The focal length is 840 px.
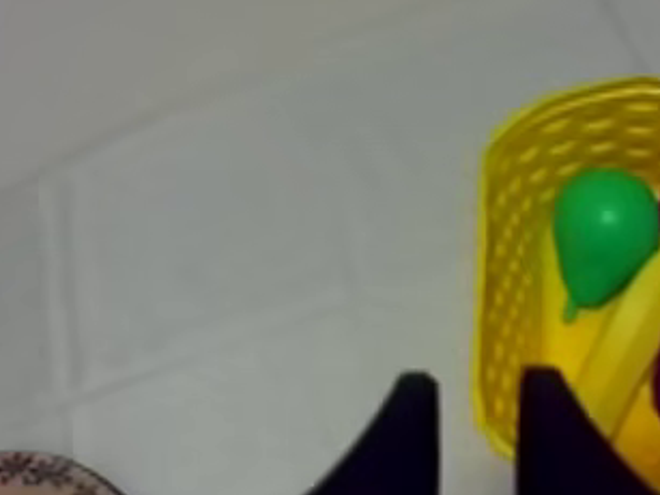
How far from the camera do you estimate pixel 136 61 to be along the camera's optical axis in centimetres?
60.9

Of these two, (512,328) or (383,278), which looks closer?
(512,328)

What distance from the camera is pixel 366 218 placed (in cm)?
55.6

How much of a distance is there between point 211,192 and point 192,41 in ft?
0.368

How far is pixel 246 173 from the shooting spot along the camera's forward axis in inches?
23.65

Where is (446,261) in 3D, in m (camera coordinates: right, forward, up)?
(0.073, 0.526, -0.009)

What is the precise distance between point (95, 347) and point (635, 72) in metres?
0.427

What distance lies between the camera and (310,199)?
1.885 ft

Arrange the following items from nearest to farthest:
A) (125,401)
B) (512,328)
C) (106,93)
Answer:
(512,328), (125,401), (106,93)

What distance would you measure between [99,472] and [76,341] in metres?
0.099

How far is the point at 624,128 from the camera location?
0.450 m

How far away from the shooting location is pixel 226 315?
1.841 feet

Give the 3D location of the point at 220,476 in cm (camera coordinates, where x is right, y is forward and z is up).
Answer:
(-7.3, 51.9, -14.5)

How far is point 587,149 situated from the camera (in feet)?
1.532

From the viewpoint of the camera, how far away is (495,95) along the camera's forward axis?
562mm

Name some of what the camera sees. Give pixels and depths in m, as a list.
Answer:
- pear (603,229): 0.439 m

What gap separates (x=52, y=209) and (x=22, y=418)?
16.6 cm

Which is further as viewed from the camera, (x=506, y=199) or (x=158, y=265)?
(x=158, y=265)
